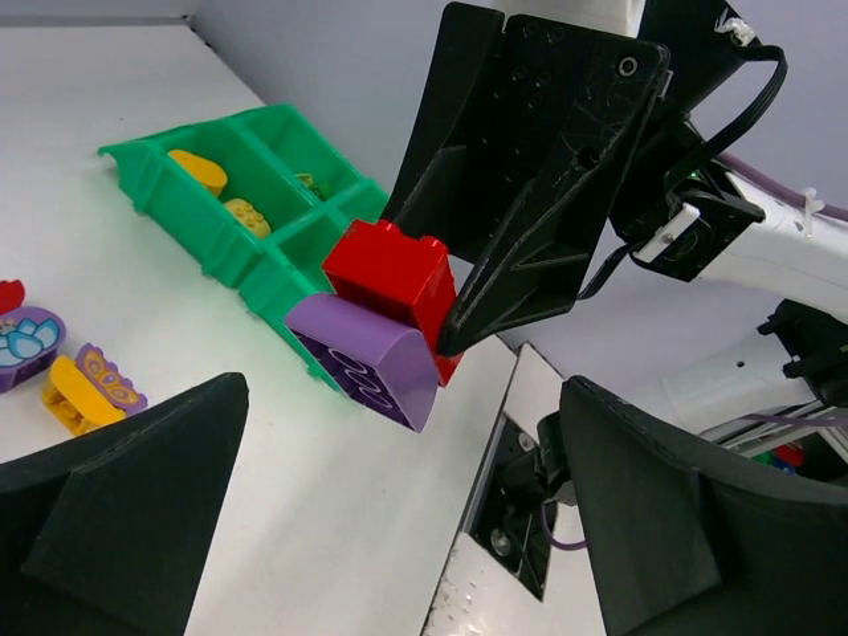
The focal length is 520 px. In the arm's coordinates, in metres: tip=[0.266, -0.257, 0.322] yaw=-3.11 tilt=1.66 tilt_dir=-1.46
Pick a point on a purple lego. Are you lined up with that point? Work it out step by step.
Purple lego: at (378, 358)
Spot straight below the gripper: (399, 384)
Error right in the image: about -0.016 m
Error up in the image: about -0.008 m (as if seen from straight overhead; perspective puts the point's pixel above the landing spot)
Image right, in the arm's axes = (cos(yaw), sin(yaw)) = (cos(-3.11), sin(-3.11)) = (-1.000, -0.032)
Image up, in the arm's axes = (-sin(yaw), cos(yaw)) = (0.032, -1.000)
Move = error right * image right + error up * image up = -0.016 * (-1.000, -0.032) + (-0.008) * (0.032, -1.000) = (0.016, 0.009) m
New position = tip + move = (0.266, -0.257) + (0.016, 0.009) = (0.282, -0.248) m
Length of the move = sqrt(0.016^2 + 0.009^2) = 0.018 m
Lined up (within 0.02 m)? 0.018 < 0.02, so yes
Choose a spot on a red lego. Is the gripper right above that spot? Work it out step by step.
Red lego: at (395, 274)
Spot straight below the gripper: (399, 384)
Error right in the image: about -0.020 m
Error up in the image: about 0.013 m
Image right, in the arm's axes = (cos(yaw), sin(yaw)) = (cos(-3.11), sin(-3.11)) = (-1.000, -0.032)
Image up, in the arm's axes = (-sin(yaw), cos(yaw)) = (0.032, -1.000)
Move = error right * image right + error up * image up = -0.020 * (-1.000, -0.032) + 0.013 * (0.032, -1.000) = (0.020, -0.012) m
New position = tip + move = (0.266, -0.257) + (0.020, -0.012) = (0.286, -0.269) m
Length of the move = sqrt(0.020^2 + (-0.012)^2) = 0.023 m
Lined up (within 0.02 m)? 0.023 >= 0.02, so no
